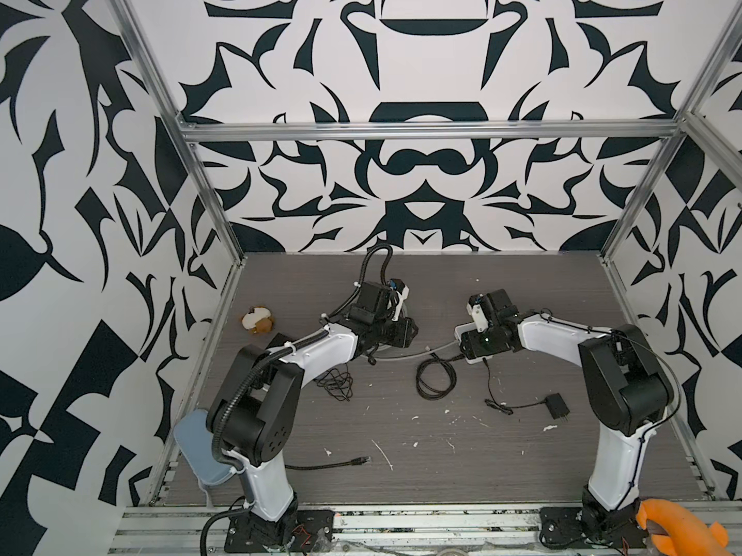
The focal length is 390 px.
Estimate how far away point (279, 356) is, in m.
0.530
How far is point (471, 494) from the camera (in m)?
0.802
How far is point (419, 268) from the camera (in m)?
1.276
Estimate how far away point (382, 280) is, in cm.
85.7
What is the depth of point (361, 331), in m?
0.690
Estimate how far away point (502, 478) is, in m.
0.824
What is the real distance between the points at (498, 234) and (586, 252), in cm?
30.6
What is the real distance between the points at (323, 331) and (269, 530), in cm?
34.1
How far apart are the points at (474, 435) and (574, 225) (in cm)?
72.7
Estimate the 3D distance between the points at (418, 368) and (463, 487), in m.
0.280
